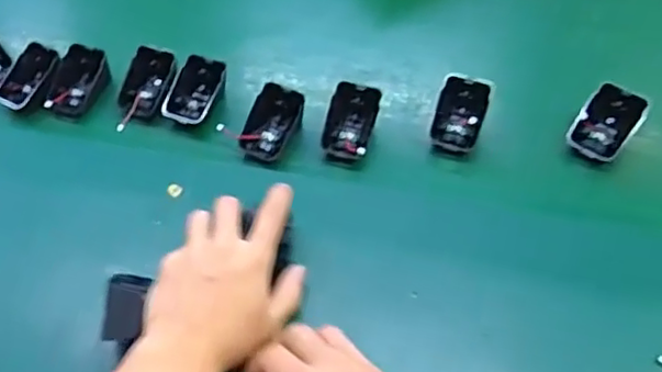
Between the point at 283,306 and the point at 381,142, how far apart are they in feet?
0.701

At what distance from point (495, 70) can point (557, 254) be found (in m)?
0.302

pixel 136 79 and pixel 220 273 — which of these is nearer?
pixel 220 273

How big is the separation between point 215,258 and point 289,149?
0.191m

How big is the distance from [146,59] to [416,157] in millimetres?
275

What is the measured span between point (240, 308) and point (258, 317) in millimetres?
15

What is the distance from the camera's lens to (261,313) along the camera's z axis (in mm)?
475

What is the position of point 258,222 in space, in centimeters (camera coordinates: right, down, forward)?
(-5.4, 2.6, 50.0)

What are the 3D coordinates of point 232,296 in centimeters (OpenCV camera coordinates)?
(-6.7, 7.4, 46.5)

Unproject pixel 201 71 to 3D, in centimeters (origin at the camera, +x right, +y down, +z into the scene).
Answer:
(-12.5, -11.0, 64.3)

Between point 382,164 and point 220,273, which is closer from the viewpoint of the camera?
point 220,273

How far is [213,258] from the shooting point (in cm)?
47.7

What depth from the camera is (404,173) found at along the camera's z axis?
0.624m

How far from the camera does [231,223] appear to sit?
49.9cm

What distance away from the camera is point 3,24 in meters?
1.519

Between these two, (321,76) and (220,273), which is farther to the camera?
(321,76)

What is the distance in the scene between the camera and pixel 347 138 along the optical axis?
617mm

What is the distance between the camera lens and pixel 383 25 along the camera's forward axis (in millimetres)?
806

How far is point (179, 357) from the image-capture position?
431mm

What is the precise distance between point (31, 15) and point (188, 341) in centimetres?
133.5

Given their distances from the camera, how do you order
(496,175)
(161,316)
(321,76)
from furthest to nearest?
(321,76)
(496,175)
(161,316)

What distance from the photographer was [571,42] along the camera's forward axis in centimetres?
91.7

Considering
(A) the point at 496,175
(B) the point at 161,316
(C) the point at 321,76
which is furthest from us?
(C) the point at 321,76
